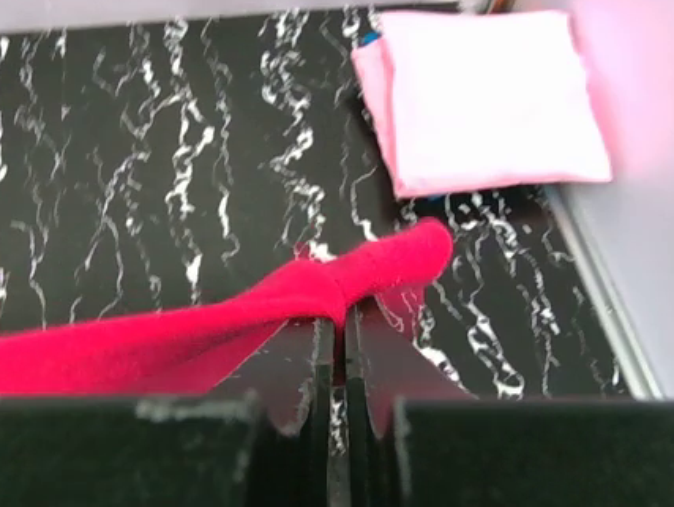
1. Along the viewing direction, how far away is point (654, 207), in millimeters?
592
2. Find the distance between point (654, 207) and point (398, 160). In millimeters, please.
253
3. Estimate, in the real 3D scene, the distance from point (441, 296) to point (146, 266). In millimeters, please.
287
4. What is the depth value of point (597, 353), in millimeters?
599
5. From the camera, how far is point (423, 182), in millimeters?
614
